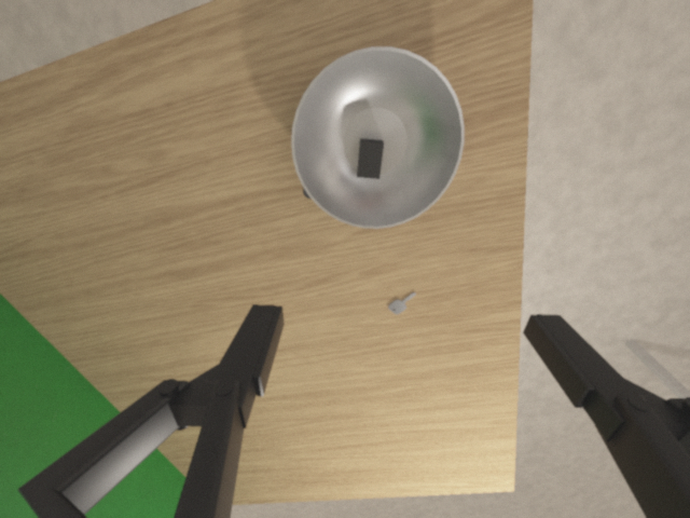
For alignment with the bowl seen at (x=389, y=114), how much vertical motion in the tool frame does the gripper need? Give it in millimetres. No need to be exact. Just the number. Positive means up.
50
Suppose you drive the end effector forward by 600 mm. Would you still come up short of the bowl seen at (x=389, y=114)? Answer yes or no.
No
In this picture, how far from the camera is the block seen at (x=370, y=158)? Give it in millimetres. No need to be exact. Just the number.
360
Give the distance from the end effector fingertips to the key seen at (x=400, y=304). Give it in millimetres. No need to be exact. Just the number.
395
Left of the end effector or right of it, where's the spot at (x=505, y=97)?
right
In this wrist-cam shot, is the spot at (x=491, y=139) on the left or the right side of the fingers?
right
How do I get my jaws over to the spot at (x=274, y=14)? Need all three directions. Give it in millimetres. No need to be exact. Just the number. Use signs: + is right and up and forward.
[-106, 146, 316]
